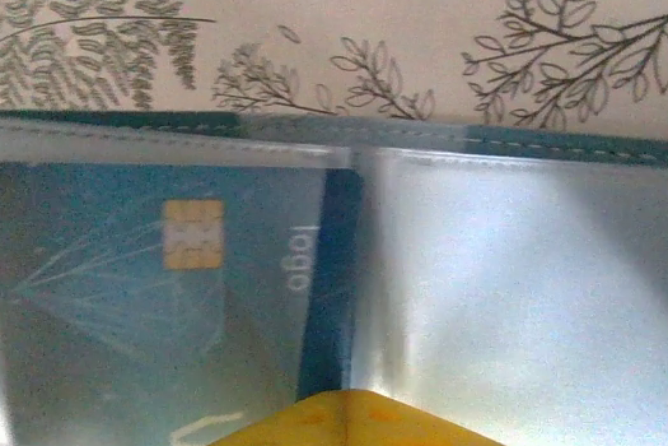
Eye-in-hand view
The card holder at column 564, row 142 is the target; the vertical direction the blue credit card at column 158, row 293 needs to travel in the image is up.
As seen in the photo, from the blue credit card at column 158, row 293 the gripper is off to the right.
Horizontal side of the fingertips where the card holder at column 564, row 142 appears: right
